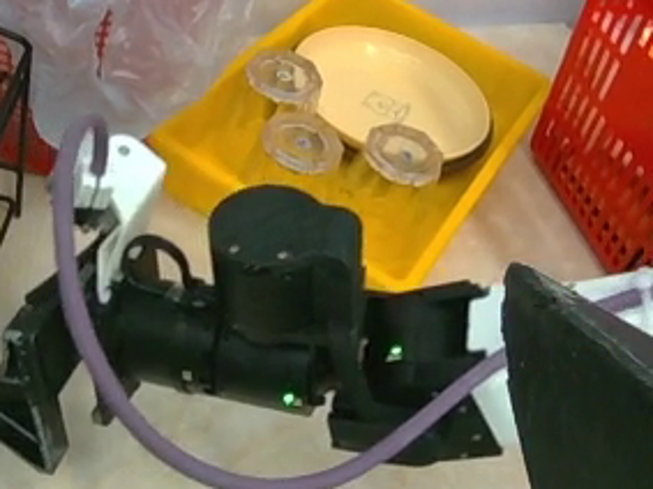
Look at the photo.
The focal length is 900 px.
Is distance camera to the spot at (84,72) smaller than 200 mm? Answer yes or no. No
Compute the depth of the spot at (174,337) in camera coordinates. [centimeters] 46.3
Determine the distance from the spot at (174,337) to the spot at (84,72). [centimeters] 20.3
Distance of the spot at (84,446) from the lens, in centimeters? 58.4
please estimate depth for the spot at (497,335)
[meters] 0.432
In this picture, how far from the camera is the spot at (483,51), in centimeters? 93.6
